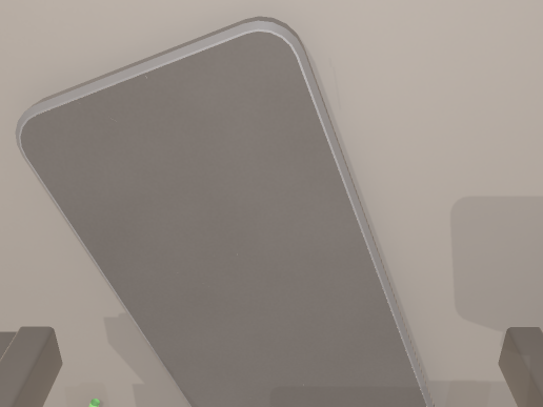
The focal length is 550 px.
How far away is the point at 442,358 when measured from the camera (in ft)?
0.587

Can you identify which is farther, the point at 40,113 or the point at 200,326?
the point at 200,326

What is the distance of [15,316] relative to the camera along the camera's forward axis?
0.176 m

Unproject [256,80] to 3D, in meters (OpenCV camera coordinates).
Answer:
(-0.003, -0.028, 0.127)

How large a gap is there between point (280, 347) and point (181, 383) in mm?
35

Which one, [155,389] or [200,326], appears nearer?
[200,326]

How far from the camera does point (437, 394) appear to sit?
0.187 metres

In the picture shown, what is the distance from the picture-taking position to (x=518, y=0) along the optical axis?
123 mm

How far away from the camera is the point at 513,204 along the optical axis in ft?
0.491

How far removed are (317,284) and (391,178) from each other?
0.036 metres

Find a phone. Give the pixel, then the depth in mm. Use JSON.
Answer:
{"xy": [236, 238], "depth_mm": 149}

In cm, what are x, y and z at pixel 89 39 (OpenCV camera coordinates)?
(-4.3, -3.9, 13.2)

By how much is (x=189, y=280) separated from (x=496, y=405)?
0.116m

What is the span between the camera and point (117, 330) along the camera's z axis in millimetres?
178

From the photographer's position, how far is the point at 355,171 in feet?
0.481

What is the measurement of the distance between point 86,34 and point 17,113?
2.9 cm

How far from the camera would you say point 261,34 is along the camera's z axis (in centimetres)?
12.1

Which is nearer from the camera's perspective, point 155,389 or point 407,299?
point 407,299
